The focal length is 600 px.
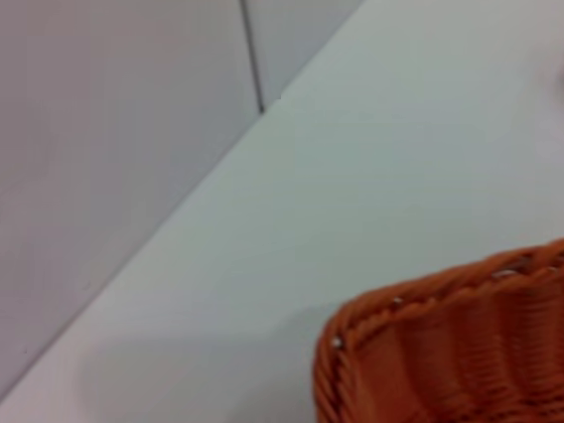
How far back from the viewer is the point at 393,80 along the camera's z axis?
39.8cm

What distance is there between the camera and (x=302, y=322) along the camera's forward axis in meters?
0.319

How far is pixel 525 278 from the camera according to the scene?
0.844 feet

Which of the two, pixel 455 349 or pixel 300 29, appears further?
pixel 300 29

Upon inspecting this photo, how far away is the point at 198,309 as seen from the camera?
32.6 cm

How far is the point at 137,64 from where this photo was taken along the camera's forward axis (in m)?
0.273

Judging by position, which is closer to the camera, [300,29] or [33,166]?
[33,166]

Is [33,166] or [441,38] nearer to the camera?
[33,166]

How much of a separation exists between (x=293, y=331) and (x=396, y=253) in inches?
2.83

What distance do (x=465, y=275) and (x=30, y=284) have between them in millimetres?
195

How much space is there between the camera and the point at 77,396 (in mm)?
308

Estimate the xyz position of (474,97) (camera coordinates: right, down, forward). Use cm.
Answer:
(12.1, -7.2, 38.6)

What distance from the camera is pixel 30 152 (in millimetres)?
244

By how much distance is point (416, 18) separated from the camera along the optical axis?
424 millimetres

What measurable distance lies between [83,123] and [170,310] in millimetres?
116

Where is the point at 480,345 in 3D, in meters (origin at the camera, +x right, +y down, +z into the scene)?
(0.090, 0.061, 0.277)

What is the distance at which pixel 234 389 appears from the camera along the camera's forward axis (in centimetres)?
30.3

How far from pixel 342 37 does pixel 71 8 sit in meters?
0.230

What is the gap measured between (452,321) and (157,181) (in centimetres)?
16.6

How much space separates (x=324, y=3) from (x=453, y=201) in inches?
5.98

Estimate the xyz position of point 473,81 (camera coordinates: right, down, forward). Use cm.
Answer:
(12.2, -8.3, 39.2)
